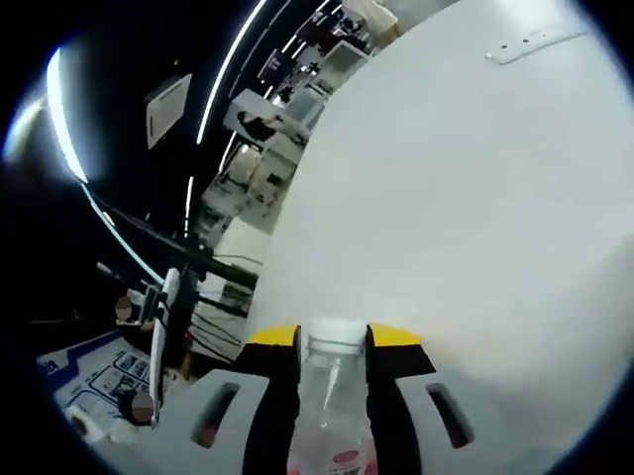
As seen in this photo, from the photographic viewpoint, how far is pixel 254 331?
27.9cm

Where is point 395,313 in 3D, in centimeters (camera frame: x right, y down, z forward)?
(4.1, 5.0, 11.6)

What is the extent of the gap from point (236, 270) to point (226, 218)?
4530 millimetres

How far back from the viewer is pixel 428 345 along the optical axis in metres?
0.09

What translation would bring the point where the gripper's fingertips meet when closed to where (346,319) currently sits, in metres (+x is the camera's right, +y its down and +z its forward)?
(0.002, 0.011, 0.019)

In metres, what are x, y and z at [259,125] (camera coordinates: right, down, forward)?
(-1.084, -1.651, 2.860)

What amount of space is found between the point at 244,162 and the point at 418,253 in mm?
5001

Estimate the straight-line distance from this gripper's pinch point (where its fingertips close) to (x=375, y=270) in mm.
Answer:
40

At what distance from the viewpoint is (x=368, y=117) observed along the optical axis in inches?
11.61

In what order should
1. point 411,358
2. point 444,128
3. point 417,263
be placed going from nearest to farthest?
point 411,358 → point 417,263 → point 444,128

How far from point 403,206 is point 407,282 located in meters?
0.06

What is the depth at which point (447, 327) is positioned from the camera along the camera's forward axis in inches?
3.35

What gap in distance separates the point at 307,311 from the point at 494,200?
0.18 meters

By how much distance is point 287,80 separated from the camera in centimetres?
257.8

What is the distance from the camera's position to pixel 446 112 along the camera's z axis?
150mm

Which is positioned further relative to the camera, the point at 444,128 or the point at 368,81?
the point at 368,81

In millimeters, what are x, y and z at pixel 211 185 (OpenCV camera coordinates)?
(-2743, -1060, 4303)

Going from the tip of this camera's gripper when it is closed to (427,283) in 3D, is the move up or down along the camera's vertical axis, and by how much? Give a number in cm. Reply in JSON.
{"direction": "up", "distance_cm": 2.5}

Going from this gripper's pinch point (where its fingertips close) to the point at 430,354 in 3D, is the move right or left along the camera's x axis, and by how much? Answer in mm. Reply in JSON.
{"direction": "right", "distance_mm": 41}

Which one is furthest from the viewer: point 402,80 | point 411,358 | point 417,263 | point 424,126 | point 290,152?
point 290,152

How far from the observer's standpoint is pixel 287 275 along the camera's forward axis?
0.27 metres

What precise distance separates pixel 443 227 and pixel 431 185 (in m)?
0.04

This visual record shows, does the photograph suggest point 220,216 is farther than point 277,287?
Yes

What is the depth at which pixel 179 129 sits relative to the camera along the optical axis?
3.04 meters

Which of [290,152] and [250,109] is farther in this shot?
[250,109]

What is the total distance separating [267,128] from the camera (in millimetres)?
2922

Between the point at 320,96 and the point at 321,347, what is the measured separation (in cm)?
299.9
